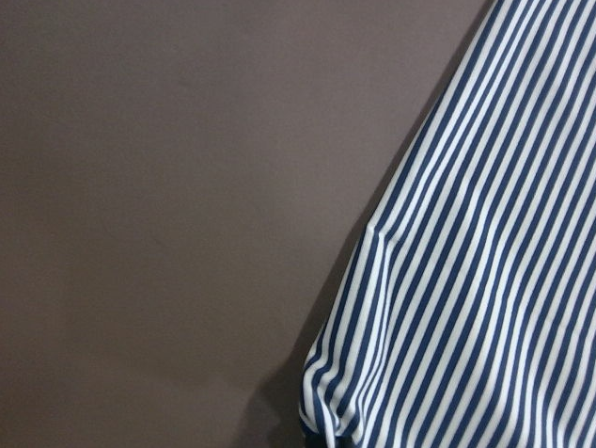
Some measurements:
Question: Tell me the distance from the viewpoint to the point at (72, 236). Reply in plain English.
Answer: The distance from the camera to the point at (72, 236) comes out to 17.9 cm.

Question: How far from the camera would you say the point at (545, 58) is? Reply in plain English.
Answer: Relative to the camera, the point at (545, 58) sits at a depth of 19.3 cm.

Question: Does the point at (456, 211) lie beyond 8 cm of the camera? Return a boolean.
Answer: true

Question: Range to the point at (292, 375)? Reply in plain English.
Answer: The photo places the point at (292, 375) at a depth of 17.9 cm.

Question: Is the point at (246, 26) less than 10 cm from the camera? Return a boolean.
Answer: false

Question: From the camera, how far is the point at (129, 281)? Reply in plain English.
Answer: The z-distance from the camera to the point at (129, 281) is 17.9 cm.

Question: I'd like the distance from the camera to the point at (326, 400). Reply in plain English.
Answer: Relative to the camera, the point at (326, 400) sits at a depth of 16.9 cm.

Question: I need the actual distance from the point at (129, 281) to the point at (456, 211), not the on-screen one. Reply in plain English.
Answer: The distance of the point at (129, 281) from the point at (456, 211) is about 13.9 cm.

